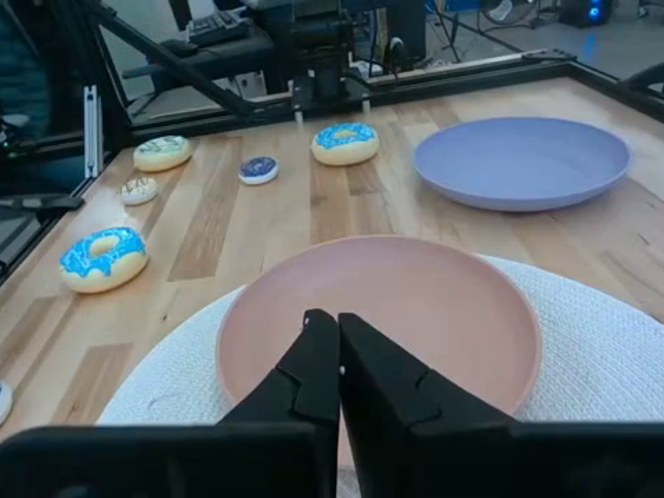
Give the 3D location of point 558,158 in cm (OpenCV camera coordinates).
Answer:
(23.3, -9.4, 48.8)

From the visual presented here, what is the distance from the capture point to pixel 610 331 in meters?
0.29

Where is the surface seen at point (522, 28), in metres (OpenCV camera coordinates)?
(1.655, -1.935, 4.097)

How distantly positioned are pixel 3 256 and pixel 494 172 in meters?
0.55

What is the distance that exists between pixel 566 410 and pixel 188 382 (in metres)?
0.23

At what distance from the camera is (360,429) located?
8.3 cm

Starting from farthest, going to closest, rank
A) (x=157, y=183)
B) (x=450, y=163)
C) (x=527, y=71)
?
1. (x=527, y=71)
2. (x=157, y=183)
3. (x=450, y=163)

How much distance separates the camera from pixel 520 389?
0.24 metres

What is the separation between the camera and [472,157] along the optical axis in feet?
1.69

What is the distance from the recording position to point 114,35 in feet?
2.33

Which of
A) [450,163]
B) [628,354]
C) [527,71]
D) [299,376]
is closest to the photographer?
[299,376]

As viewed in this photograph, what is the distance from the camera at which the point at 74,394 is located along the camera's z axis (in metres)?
0.29

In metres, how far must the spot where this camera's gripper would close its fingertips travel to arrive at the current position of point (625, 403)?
0.22

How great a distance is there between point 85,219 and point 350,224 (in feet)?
1.09

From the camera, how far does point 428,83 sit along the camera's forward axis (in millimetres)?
730

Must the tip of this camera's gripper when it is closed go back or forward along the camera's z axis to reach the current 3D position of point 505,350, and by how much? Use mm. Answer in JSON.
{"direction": "forward", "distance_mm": 163}

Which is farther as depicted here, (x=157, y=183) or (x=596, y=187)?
(x=157, y=183)

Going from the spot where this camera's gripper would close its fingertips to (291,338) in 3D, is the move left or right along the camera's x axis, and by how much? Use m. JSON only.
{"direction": "left", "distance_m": 0.029}

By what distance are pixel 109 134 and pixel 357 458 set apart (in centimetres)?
76.0

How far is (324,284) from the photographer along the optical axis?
34.8cm

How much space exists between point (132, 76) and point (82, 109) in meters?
0.14

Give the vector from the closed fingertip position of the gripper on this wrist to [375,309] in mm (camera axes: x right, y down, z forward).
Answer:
(30, 23, 213)

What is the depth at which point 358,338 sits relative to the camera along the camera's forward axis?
0.294ft

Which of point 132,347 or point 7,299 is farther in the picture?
point 7,299

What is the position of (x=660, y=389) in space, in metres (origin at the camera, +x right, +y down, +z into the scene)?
(0.176, 0.076, 0.256)

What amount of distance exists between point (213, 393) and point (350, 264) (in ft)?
0.47

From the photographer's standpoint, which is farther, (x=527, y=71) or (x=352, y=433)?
(x=527, y=71)
